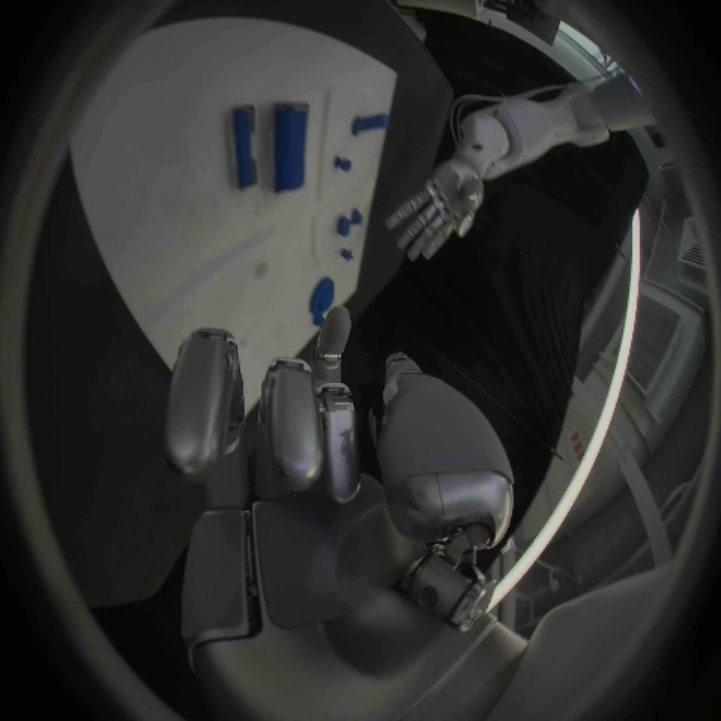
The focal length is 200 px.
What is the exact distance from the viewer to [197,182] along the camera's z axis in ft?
0.356

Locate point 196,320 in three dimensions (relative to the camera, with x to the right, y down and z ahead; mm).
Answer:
(-158, -29, 161)

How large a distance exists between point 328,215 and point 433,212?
0.177 metres

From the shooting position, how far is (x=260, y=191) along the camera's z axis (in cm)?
16.7

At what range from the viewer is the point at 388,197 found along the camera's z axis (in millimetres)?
417

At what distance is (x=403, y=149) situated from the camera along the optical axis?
357 millimetres

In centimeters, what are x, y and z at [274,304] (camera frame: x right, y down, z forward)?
(-11.7, -6.0, 26.9)

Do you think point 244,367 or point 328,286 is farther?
point 328,286

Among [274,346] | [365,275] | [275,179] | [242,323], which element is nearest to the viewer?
[275,179]

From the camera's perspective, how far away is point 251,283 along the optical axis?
21.2 cm

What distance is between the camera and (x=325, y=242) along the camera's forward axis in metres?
0.308

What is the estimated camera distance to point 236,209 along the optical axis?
156 millimetres

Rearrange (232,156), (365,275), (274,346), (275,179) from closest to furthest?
(232,156) → (275,179) → (274,346) → (365,275)

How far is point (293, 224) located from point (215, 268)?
112 mm

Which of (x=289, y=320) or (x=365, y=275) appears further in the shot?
(x=365, y=275)

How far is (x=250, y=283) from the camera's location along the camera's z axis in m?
0.209

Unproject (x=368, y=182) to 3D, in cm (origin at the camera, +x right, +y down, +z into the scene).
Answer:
(2.1, -25.6, 32.1)

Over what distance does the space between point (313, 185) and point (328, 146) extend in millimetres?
45

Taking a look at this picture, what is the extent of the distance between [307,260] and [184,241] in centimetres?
18.5

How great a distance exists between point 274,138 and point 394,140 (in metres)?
0.298

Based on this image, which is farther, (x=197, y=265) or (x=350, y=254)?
(x=350, y=254)

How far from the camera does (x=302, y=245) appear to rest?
264mm

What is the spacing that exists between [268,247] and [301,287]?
0.105 m
